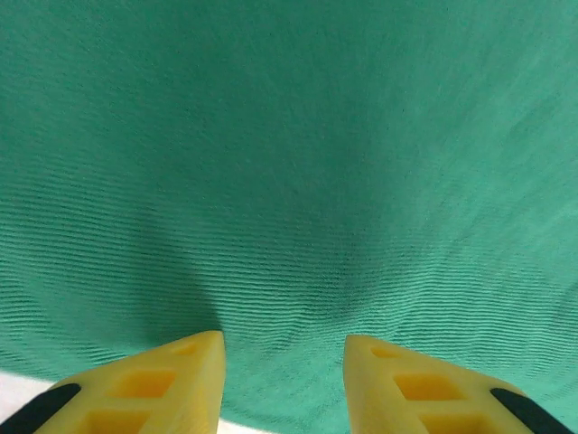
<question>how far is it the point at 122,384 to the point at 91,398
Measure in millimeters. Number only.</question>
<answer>8</answer>
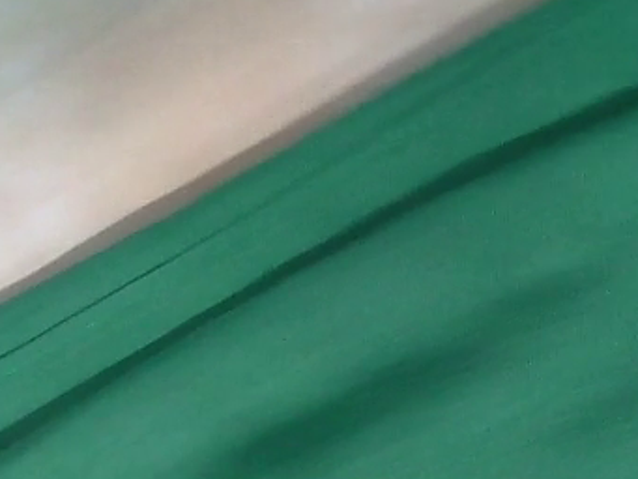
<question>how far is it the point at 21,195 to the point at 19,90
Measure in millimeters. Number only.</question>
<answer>23</answer>
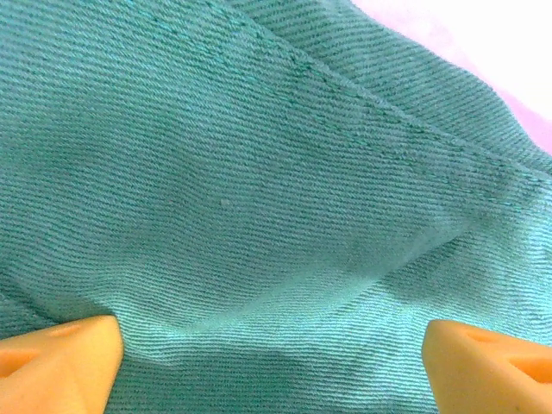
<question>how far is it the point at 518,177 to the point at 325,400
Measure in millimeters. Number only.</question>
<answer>90</answer>
